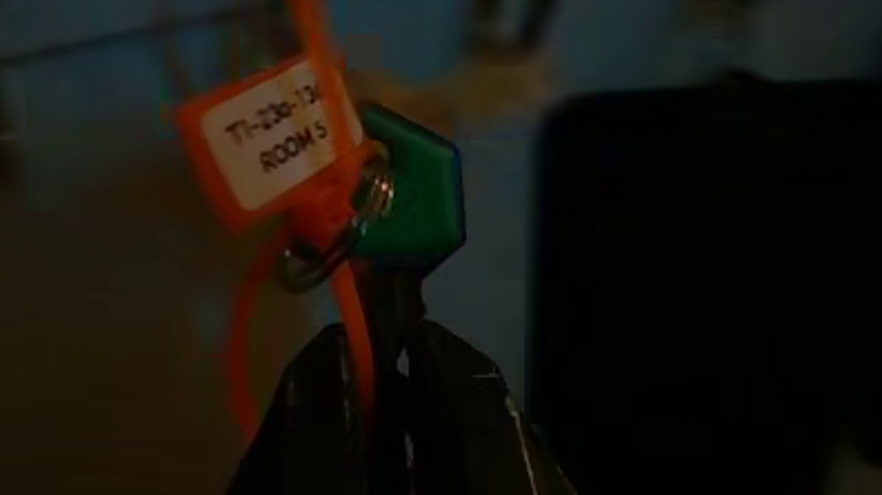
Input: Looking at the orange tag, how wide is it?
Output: 13 mm
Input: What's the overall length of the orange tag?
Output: 19 mm
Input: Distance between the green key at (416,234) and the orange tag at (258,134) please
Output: 22 mm
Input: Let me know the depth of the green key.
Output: 103 mm
